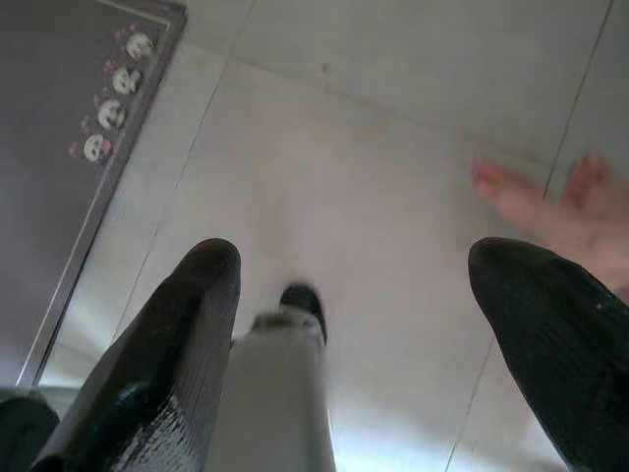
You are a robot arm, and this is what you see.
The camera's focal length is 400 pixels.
From the look of it, the spot at pixel [390, 264] is 64 centimeters from the camera.
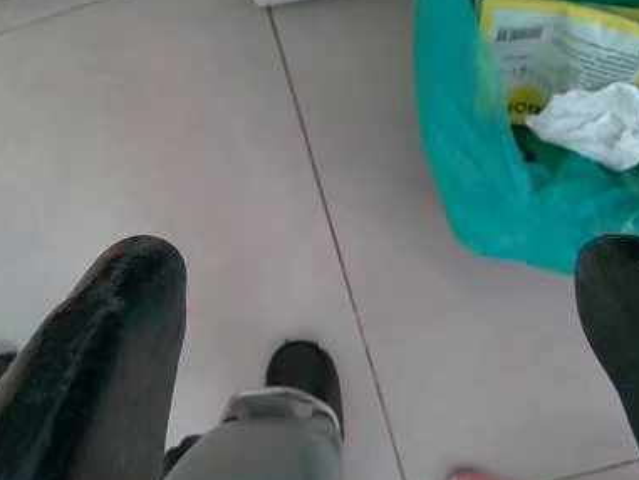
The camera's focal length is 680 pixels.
From the look of it, the spot at pixel [478, 71] is 38 centimeters from the camera.
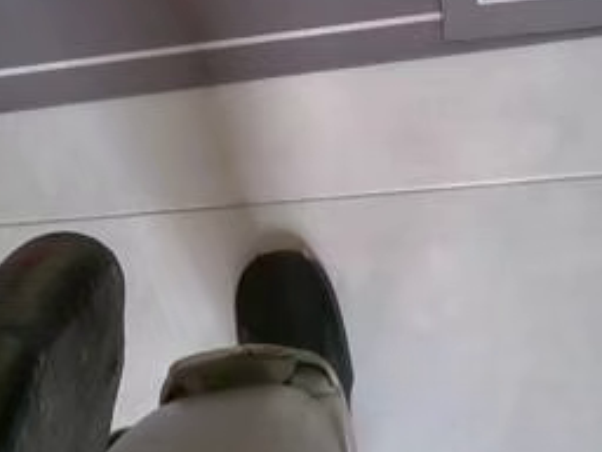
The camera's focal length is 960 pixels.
From the look of it, the spot at pixel [121, 114] is 65 centimeters from the camera.
